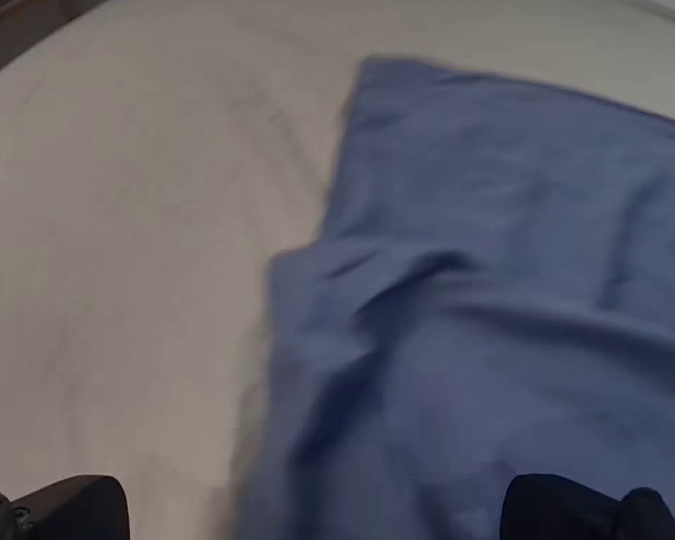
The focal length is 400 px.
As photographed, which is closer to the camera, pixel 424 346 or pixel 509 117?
pixel 424 346

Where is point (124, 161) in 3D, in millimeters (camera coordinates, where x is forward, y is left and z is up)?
(246, 148, 78)

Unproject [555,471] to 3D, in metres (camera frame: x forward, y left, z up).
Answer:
(0.119, -0.081, -0.072)

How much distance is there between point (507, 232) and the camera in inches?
7.50

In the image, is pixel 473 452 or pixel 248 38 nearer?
pixel 473 452

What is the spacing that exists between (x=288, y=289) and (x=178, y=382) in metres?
0.061

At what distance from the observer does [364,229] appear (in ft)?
0.633

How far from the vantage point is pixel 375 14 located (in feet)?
1.326

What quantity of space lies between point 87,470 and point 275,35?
412 millimetres

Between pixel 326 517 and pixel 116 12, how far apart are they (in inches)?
33.34

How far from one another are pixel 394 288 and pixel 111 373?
5.05 inches

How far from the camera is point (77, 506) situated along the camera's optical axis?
6.2 centimetres

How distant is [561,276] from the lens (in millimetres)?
173

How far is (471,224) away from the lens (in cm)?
19.4

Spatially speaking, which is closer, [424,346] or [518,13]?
[424,346]

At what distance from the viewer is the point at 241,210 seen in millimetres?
205

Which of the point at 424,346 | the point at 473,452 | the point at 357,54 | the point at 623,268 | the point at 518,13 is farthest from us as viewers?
the point at 518,13

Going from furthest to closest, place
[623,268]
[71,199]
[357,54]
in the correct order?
[357,54] → [71,199] → [623,268]

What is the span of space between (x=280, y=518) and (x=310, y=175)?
0.172m

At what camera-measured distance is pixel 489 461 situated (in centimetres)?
12.4

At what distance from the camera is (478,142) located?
0.780ft

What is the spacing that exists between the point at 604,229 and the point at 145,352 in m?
0.243

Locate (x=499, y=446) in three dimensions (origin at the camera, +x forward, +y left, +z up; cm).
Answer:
(12.8, -6.0, -6.3)
